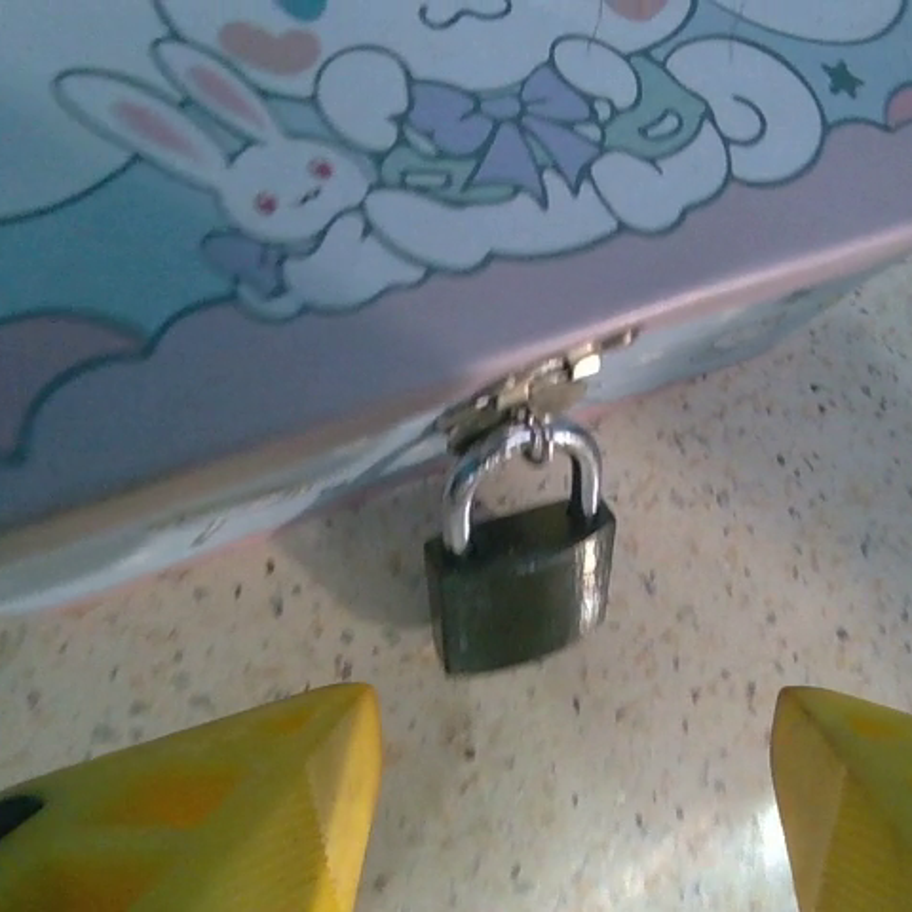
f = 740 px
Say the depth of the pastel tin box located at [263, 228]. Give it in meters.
0.070 m.

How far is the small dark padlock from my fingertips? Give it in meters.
0.029 m.

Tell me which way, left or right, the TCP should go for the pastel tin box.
Left.

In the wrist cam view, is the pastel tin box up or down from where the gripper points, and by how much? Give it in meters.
Up 0.060 m.

